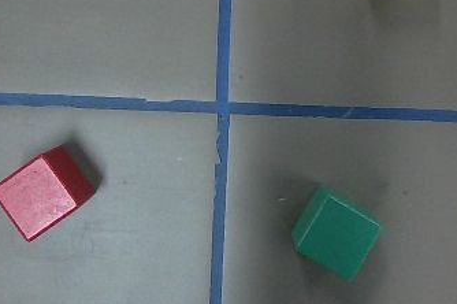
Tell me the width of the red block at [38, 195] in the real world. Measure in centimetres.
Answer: about 6 cm
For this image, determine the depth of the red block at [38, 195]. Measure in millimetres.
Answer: about 470 mm
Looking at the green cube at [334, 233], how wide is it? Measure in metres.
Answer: about 0.06 m
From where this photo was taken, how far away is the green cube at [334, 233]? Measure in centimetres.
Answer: about 47 cm
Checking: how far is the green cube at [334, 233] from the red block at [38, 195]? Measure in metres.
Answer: about 0.22 m
